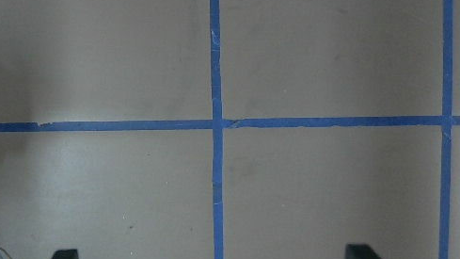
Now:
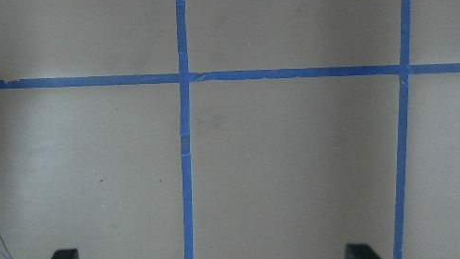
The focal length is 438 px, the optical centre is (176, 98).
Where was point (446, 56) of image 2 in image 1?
out of view
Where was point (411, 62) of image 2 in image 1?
[454, 113]
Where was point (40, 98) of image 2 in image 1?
[72, 141]
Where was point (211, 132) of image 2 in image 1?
[244, 180]
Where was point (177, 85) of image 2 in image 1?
[210, 131]
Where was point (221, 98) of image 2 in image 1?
[255, 146]
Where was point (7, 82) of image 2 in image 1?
[40, 124]
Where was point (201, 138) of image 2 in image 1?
[234, 187]
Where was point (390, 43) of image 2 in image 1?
[432, 93]
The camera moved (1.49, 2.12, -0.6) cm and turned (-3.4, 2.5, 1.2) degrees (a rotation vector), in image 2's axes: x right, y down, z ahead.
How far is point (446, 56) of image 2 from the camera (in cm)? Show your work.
In image 1: out of view, so can't triangulate
Depth ≈ 47.1 cm
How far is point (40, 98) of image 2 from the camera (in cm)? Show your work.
In image 1: (72, 141)
Lens distortion: small
Corrected for the turn = (72, 141) rotated by (3.4, -2.5, -1.2) degrees = (53, 118)
Shift in y = 118 - 98 = 20 px
Pixels from centre = 118 - 98 = 20 px
Depth = (focal length × move down - pixels from centre × move ahead) / shift = (438 × 2.12 - 20 × (-0.6)) / 20 = (928.56 - (-12)) / 20 = 940.56 / 20 = 47.0 cm
